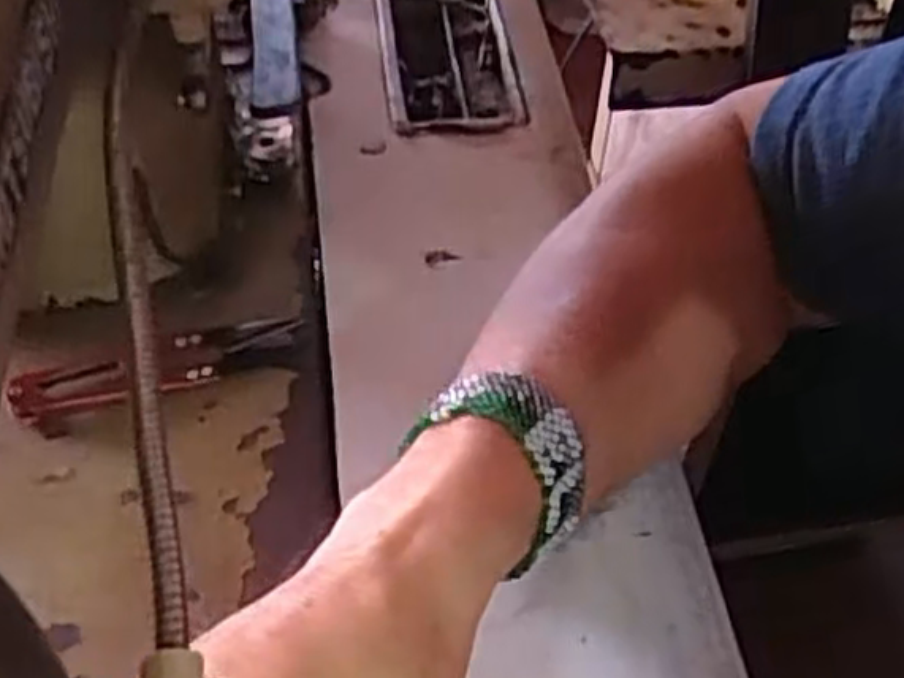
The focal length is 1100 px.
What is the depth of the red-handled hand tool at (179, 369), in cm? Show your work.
Opposite edges: (9, 410), (306, 339)
Real size parallel to the image plane ≈ 10.8 cm
Apparent size = sqrt((306 - 9)^2 + (410 - 339)^2) = 305 px
Distance from the camera = focal length * real size / apparent size = 1100 * 10.8 / 305 = 39.0 cm
